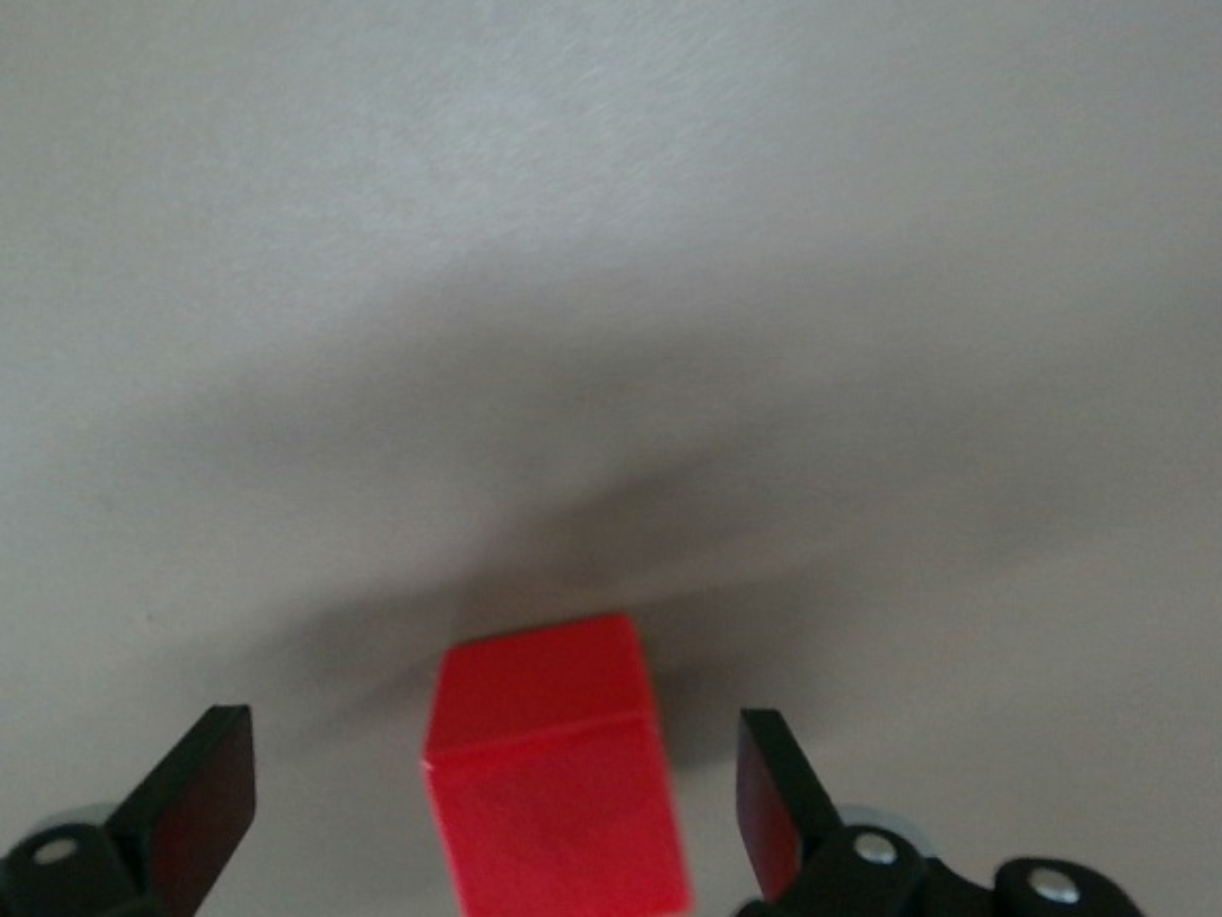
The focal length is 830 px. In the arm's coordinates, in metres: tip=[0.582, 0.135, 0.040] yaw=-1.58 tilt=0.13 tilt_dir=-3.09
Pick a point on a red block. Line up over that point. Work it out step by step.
Red block: pixel (546, 758)
Where the gripper would land: (507, 625)
Offset right in the picture ≈ 0.009 m
Offset up in the picture ≈ -0.010 m
Picture right, in the arm's axes = (cos(yaw), sin(yaw)) = (cos(-1.58), sin(-1.58)) = (-0.009, -1.000)
Picture up, in the arm's axes = (-sin(yaw), cos(yaw)) = (1.000, -0.009)
Move = offset right × picture right + offset up × picture up = 0.009 × (-0.009, -1.000) + (-0.010) × (1.000, -0.009) = (-0.010, -0.009) m
Goal = tip + move = (0.582, 0.135) + (-0.010, -0.009) = (0.572, 0.126) m
Length of the move = √((-0.010)² + (-0.009)²) = 0.013 m
Lined up already (within 0.02 m)? 0.013 < 0.02, so yes
